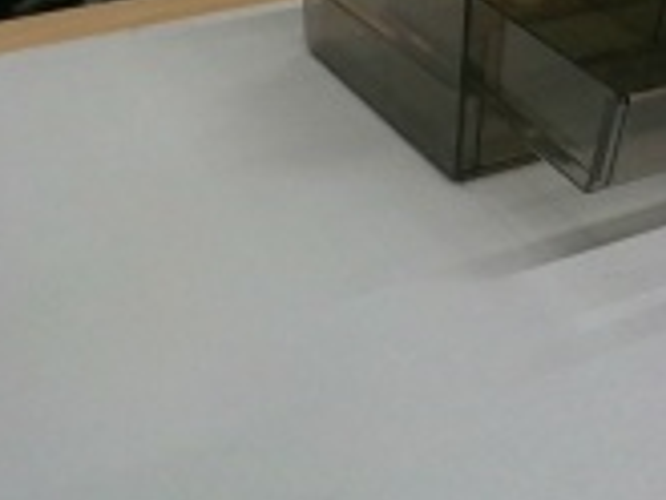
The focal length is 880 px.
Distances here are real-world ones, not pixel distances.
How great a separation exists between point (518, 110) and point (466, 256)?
4.9 centimetres

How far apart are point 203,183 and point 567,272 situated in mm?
133

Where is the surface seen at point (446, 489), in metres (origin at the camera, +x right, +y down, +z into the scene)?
(0.027, 0.057, 0.210)

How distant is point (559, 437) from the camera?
222 mm

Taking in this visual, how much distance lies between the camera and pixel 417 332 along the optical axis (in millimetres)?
254

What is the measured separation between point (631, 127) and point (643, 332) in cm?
5.8

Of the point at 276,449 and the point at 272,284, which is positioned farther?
the point at 272,284

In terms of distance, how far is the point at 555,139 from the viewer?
263mm

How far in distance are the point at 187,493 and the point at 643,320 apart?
138 mm

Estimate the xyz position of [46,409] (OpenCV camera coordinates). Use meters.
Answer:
(-0.077, 0.043, 0.234)

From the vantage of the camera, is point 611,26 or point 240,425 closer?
point 240,425

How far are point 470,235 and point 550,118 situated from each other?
0.049m

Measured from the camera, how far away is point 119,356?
0.249m

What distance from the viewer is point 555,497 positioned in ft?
0.679

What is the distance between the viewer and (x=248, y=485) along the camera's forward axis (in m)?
0.212

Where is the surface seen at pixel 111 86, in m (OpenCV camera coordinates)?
(-0.099, -0.073, 0.388)

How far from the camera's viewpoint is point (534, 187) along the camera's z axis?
31.5cm

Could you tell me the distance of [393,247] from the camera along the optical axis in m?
0.288

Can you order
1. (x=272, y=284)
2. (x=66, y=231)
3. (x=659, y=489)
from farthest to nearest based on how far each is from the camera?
(x=66, y=231) > (x=272, y=284) > (x=659, y=489)

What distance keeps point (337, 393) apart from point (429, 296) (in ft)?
0.159

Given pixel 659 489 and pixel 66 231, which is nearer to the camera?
pixel 659 489

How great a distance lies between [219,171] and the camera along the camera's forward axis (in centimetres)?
33.0

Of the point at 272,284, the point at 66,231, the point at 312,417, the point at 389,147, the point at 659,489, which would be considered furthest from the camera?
the point at 389,147
